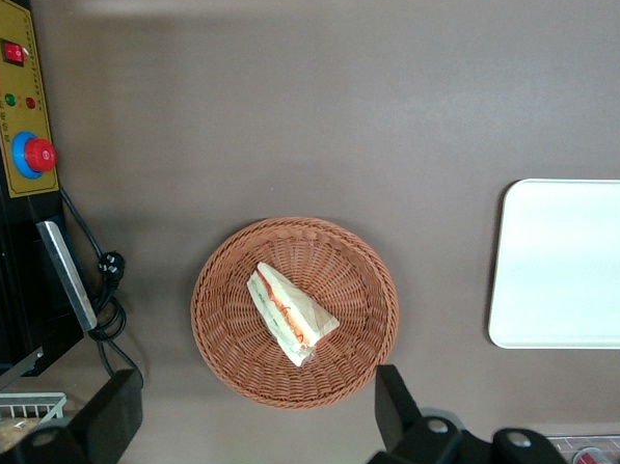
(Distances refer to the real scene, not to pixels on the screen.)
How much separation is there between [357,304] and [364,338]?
54mm

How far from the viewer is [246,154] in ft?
1.874

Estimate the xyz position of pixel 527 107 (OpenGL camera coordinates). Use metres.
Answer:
(0.302, 0.173, -0.559)

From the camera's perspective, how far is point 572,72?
55.0cm

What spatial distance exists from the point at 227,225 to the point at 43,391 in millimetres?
418

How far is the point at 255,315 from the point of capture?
23.86 inches

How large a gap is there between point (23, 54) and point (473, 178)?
618mm

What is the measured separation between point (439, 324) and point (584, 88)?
0.391 m

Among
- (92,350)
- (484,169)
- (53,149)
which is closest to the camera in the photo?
(53,149)

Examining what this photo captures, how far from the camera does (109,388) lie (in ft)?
0.411

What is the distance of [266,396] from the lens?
596 mm

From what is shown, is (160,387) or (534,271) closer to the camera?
(534,271)

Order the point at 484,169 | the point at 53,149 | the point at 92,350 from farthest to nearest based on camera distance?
the point at 92,350 > the point at 484,169 > the point at 53,149

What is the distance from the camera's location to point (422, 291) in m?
0.615

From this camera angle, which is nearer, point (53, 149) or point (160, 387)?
point (53, 149)

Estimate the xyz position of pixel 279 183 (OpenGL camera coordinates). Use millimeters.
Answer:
(-43, 70, -580)

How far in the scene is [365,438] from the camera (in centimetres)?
66.7

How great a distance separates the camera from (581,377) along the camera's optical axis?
2.118 ft

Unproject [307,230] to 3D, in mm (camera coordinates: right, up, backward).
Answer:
(-3, 1, -553)

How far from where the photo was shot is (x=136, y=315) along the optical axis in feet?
2.034

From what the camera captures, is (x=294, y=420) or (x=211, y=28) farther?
(x=294, y=420)

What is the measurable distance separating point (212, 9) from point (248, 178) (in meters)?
0.224

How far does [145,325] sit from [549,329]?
2.076 ft
